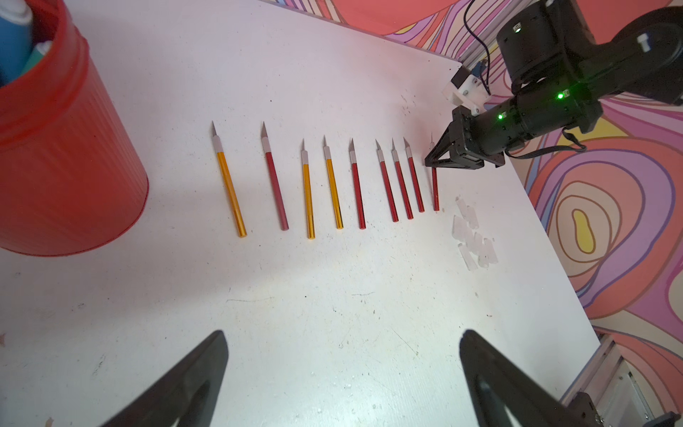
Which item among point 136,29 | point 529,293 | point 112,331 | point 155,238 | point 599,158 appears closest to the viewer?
point 112,331

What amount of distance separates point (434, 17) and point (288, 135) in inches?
20.10

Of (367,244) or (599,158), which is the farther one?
(599,158)

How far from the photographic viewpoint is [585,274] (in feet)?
1.776

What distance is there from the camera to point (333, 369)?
0.246m

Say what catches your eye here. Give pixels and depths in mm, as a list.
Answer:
- caps (475, 237): 425 mm
- end knife (435, 192): 415 mm

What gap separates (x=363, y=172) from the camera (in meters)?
0.359

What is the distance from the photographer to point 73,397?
165mm

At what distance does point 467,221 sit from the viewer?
43.0cm

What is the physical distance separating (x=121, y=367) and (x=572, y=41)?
49.1cm

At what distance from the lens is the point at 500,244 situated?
1.480ft

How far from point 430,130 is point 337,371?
1.403ft

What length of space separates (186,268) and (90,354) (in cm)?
7.9

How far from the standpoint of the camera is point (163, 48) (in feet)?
0.933

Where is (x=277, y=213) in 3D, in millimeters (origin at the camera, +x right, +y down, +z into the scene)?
(-76, 4, 276)

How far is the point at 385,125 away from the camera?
16.67 inches

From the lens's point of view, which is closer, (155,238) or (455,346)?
(155,238)

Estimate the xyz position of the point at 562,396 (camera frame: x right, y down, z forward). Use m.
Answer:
(0.354, 0.283, 0.384)
